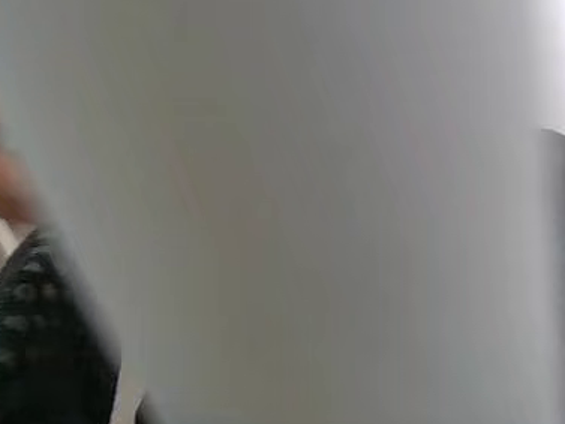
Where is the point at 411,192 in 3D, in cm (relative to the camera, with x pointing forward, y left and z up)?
(6.0, -1.3, 0.2)

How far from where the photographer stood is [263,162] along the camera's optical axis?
2.26 inches

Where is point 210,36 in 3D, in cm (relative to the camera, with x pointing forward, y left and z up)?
(5.1, 0.6, 1.5)

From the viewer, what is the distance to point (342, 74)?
54 millimetres

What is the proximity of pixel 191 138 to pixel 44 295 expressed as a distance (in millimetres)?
27

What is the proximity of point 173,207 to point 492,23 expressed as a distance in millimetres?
35

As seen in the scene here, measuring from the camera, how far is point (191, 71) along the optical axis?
5.3 cm

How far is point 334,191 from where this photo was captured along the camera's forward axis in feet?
0.20

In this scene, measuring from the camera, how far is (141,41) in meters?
0.05

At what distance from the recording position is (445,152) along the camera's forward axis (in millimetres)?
59

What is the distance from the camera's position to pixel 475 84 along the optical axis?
0.187 feet

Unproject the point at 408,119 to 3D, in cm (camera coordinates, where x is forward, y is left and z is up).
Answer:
(5.7, -1.2, 0.9)

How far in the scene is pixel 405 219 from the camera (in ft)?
0.20

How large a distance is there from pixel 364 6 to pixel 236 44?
0.038ft

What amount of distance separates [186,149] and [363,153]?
1.7 cm

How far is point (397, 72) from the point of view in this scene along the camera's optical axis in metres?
0.05
